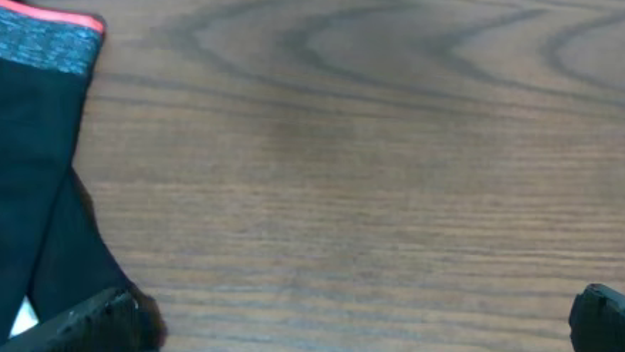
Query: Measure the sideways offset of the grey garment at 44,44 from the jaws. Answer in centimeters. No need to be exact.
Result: 22 centimeters left, more or less.
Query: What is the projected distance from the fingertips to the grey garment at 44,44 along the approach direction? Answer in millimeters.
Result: About 247 millimeters, forward only.
